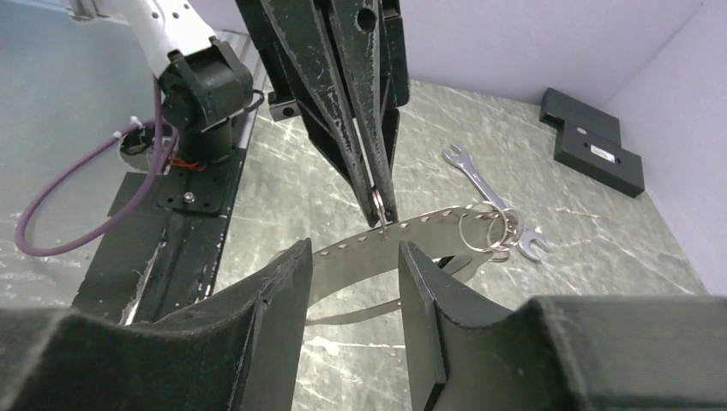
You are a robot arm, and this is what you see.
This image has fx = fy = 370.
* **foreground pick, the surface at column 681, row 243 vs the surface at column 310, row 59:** the surface at column 310, row 59
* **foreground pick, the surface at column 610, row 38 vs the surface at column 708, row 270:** the surface at column 708, row 270
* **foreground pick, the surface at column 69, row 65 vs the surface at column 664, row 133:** the surface at column 69, row 65
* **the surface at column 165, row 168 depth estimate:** 45.7cm
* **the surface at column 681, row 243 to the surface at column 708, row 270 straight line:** 5.6cm
